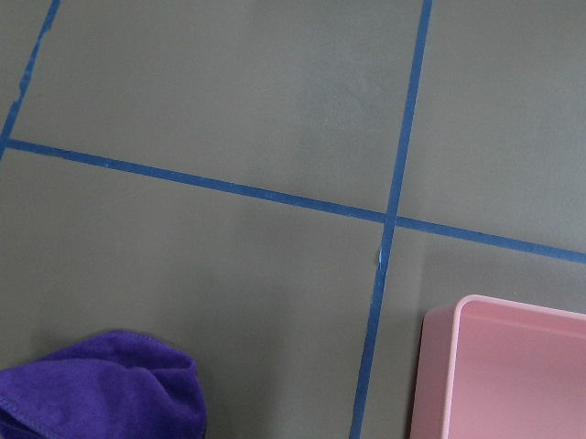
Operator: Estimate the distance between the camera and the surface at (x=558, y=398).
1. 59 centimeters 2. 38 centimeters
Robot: 2
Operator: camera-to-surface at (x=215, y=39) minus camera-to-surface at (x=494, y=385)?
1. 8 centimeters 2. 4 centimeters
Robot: 1
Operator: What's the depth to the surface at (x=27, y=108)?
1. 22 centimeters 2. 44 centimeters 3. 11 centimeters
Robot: 2
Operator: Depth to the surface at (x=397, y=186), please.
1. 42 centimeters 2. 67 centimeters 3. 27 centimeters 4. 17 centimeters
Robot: 1
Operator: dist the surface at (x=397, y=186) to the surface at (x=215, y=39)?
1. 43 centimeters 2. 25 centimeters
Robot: 2
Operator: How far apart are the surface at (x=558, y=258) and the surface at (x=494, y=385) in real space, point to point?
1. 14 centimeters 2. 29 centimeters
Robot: 1
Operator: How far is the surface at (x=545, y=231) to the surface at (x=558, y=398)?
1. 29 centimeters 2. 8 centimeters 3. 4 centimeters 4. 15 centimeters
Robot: 4
